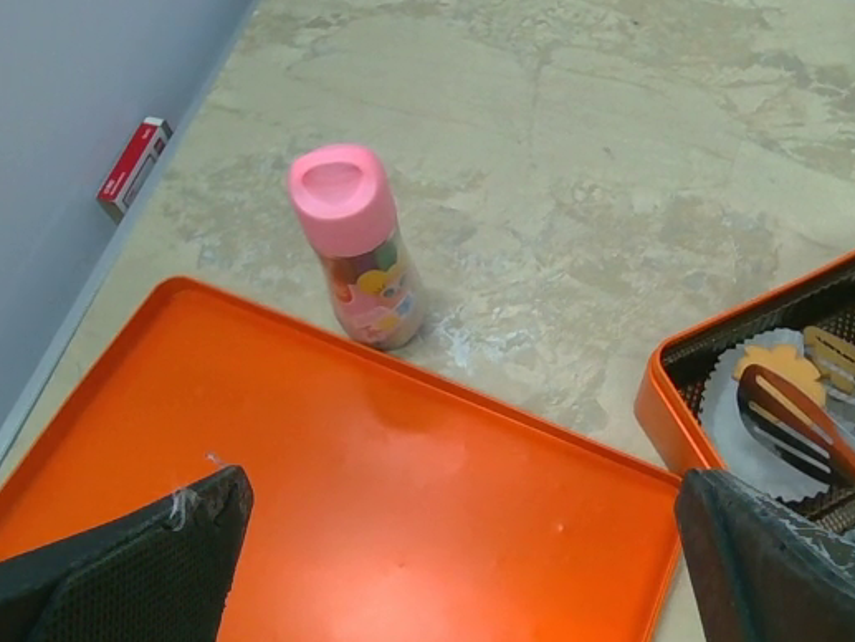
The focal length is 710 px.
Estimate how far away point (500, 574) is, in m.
0.34
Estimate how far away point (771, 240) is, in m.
0.43
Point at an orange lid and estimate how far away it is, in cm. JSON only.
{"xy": [455, 565], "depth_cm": 34.6}
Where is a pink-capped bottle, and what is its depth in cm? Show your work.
Pixel: (338, 182)
Edge pixels: (321, 260), (400, 234)
Apparent size = √((400 − 321)² + (260 − 234)²) = 83 px
Actual size ≈ 3.7 cm
Distance = focal length × actual size / apparent size = 710 × 3.7 / 83 = 31.7 cm
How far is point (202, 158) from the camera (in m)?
0.46
